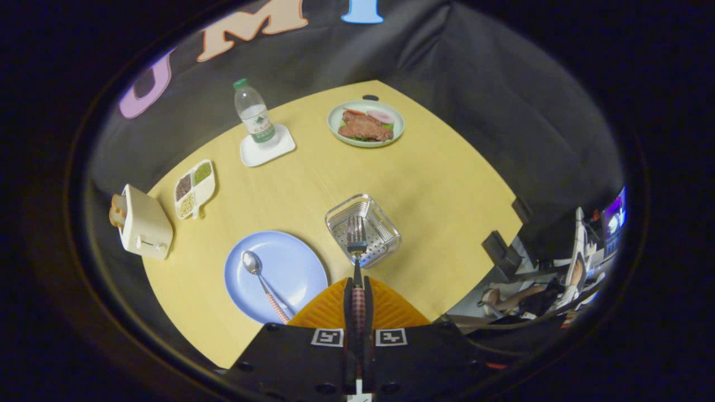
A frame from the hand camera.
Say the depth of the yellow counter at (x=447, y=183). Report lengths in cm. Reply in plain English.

It's roughly 39 cm from the lens.

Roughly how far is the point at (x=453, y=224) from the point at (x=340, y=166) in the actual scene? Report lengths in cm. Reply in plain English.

Close to 29 cm.

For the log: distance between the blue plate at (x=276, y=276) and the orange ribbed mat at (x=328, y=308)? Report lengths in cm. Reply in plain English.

The distance is about 24 cm.

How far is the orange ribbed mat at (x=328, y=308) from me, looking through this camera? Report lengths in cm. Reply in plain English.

I'd say 9 cm.

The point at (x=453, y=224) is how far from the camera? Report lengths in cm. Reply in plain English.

Around 35 cm.

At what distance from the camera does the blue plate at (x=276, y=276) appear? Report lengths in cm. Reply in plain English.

About 28 cm from the camera.

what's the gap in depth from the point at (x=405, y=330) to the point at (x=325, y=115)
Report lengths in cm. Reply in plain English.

Close to 41 cm.

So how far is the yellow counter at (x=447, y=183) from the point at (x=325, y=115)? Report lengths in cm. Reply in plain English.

approx 41 cm

